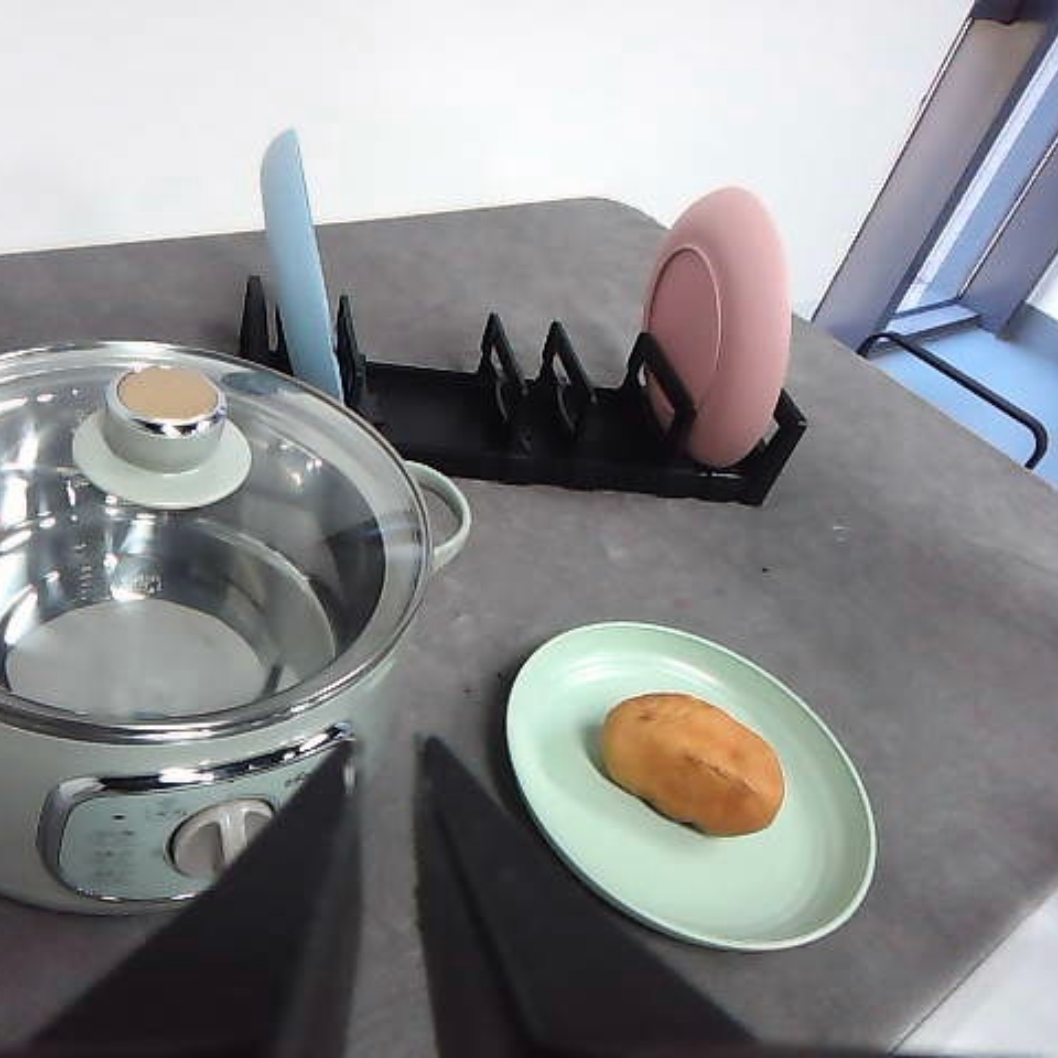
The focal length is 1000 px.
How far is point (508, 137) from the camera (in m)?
1.099
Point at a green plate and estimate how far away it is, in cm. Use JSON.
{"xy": [779, 887], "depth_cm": 52.5}
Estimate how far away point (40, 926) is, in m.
0.424
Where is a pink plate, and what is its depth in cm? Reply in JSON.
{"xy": [715, 303], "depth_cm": 68.1}
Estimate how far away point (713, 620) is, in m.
0.679
